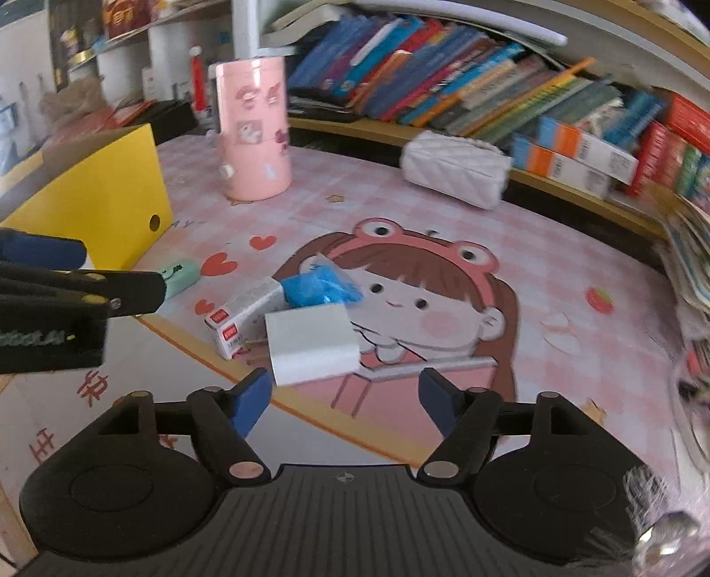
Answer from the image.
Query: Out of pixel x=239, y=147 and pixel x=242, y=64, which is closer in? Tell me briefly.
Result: Comparing pixel x=239, y=147 and pixel x=242, y=64, the smaller distance from the camera belongs to pixel x=242, y=64.
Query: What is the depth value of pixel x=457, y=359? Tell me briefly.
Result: Pixel x=457, y=359 is at a depth of 20.6 cm.
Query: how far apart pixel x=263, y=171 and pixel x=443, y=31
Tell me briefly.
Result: Taking depth into account, pixel x=263, y=171 and pixel x=443, y=31 are 33.8 cm apart.
